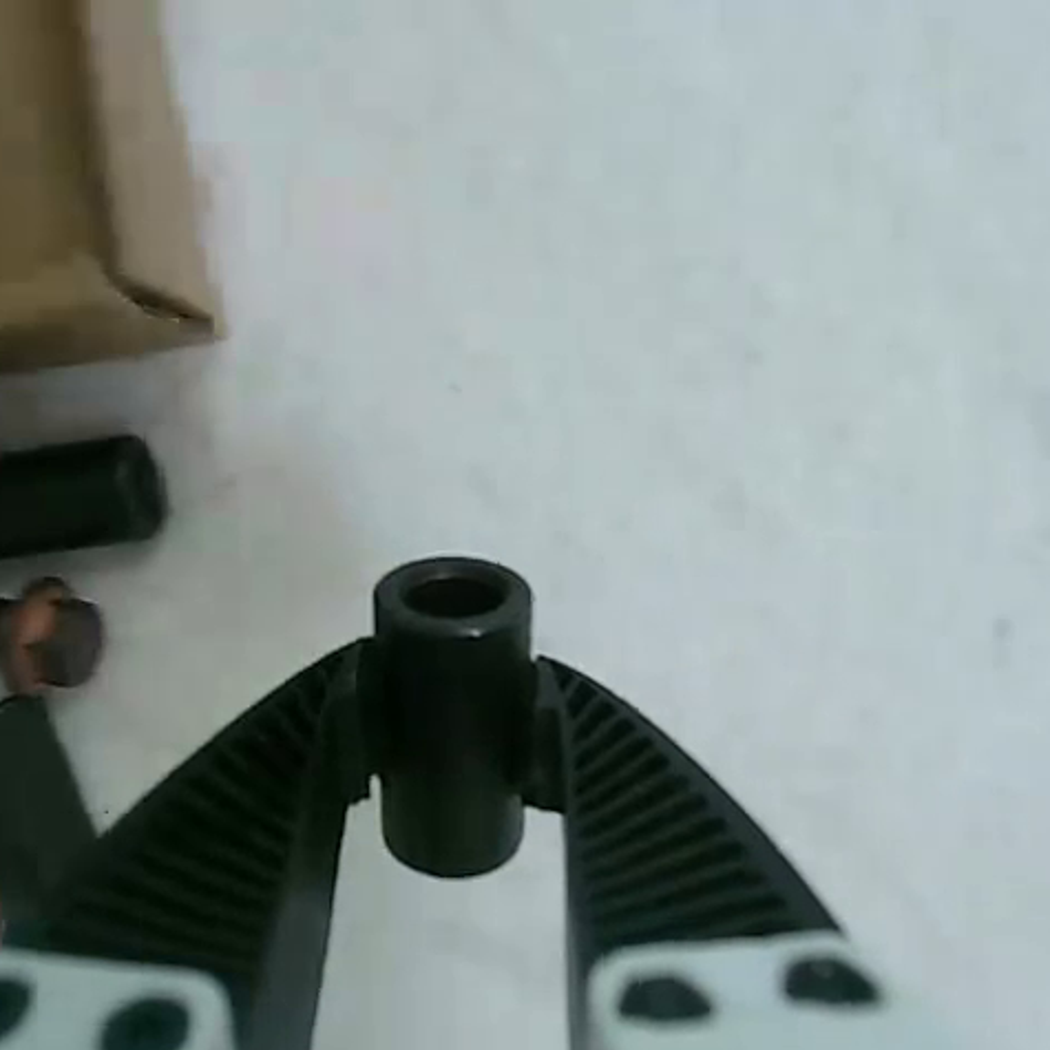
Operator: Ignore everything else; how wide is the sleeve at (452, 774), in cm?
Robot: 1.8 cm
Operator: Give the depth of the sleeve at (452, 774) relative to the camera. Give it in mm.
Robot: 121 mm
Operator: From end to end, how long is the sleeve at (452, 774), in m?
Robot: 0.041 m
